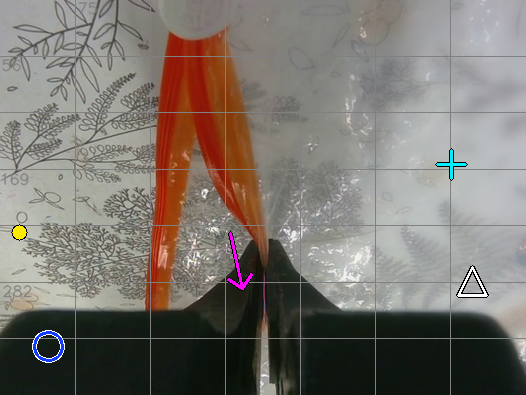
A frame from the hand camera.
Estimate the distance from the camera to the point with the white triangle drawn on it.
It's 193mm away.
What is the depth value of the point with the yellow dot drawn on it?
152mm or so.
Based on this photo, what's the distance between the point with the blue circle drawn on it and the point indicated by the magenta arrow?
It's about 61mm.
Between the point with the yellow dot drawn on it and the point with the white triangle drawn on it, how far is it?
The distance is about 226mm.
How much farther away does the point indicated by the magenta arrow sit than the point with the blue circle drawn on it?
The point indicated by the magenta arrow is farther by 58mm.
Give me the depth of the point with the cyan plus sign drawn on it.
It's about 136mm away.
